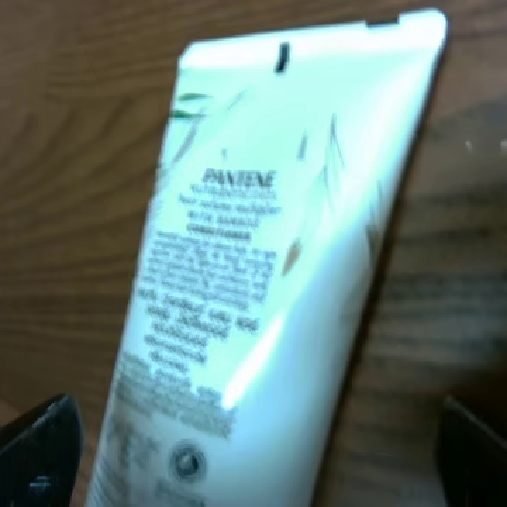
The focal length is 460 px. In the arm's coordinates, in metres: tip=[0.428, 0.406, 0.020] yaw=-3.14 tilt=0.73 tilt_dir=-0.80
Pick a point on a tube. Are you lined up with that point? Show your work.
Tube: pixel (297, 103)
Going straight down, the gripper lands at: (256, 419)
Error right in the picture ≈ 0.004 m
Error up in the picture ≈ 0.071 m
Picture right, in the arm's axes = (cos(yaw), sin(yaw)) = (cos(-3.14), sin(-3.14)) = (-1.000, -0.002)
Picture up, in the arm's axes = (-sin(yaw), cos(yaw)) = (0.002, -1.000)
Move = error right × picture right + error up × picture up = 0.004 × (-1.000, -0.002) + 0.071 × (0.002, -1.000) = (-0.004, -0.071) m
New position = tip + move = (0.428, 0.406) + (-0.004, -0.071) = (0.424, 0.335) m
Length of the move = √((-0.004)² + (-0.071)²) = 0.071 m
Lined up (within 0.02 m)? 0.071 ≥ 0.02, so no
